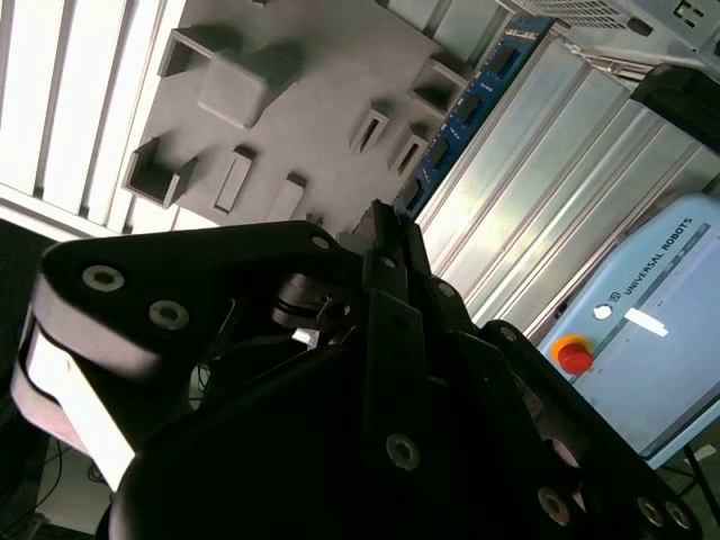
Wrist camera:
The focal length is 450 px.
Could you estimate how far the spot at (x=626, y=65) is from the camera? (Unit: meters) A rough figure will do. Reply in plain English.
0.27 m or so.
Report the depth value at the spot at (x=242, y=242). (Unit: meters) A rough figure will do. Reply in plain English.
Somewhere near 0.10 m.
Work out how far the spot at (x=486, y=172) is from the camera's viewpoint. (Unit: meters) A rough figure will do. Reply in plain English.
It's roughly 0.37 m from the lens.
Please tell me the depth of the spot at (x=423, y=82) as seen from the camera. (Unit: meters) A rough figure will do. Reply in plain English.
Roughly 0.32 m.
Which is more close to camera, the spot at (x=368, y=277) or the spot at (x=320, y=194)? Reply in plain English.
The spot at (x=368, y=277) is closest.
For the log: distance between the spot at (x=486, y=172) and the spot at (x=626, y=65)? (Unit: meters) A rough figure will do. Reply in plain English.
My estimate is 0.13 m.
What's the depth to the spot at (x=498, y=160)? (Unit: meters) A rough figure will do. Reply in plain English.
It's roughly 0.37 m from the lens.
